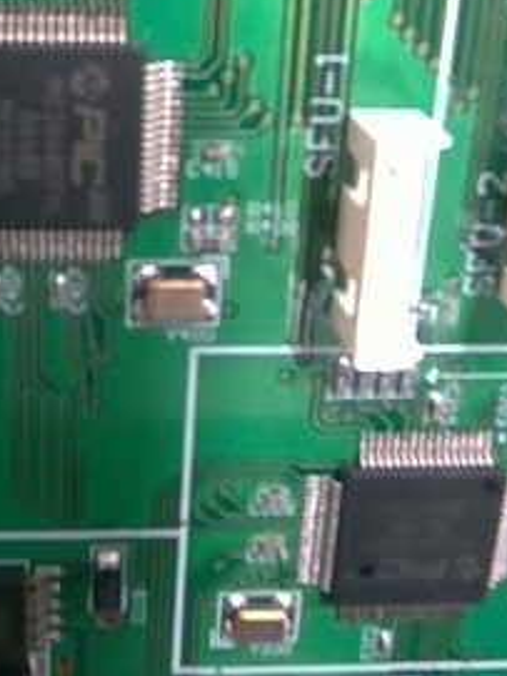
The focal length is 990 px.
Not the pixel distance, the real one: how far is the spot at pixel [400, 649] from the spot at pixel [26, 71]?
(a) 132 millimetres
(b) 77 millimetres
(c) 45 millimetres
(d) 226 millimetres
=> c
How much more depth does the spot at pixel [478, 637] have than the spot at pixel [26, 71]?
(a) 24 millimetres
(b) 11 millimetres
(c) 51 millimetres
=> a
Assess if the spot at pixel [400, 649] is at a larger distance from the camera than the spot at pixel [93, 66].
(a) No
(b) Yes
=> b
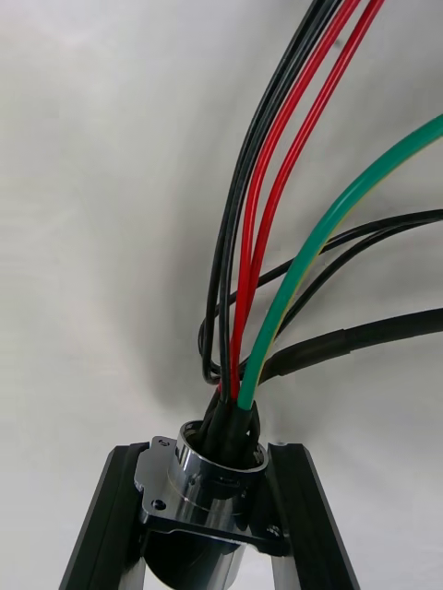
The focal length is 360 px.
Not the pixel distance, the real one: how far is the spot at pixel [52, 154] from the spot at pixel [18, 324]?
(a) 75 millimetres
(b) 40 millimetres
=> a
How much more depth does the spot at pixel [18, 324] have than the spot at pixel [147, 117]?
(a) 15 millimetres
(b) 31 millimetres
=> b
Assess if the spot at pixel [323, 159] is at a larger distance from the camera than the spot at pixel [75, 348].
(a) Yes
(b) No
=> b
